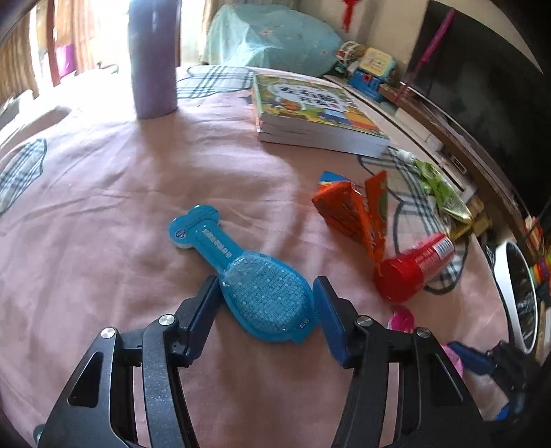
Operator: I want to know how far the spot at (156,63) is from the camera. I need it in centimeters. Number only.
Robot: 17.0
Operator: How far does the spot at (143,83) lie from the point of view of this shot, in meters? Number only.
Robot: 0.183
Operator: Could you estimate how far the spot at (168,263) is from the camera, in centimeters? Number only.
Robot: 12.0
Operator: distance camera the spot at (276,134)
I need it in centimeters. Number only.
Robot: 19.9
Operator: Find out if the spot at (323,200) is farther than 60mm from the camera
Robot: yes
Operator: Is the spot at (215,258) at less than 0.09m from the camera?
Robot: no
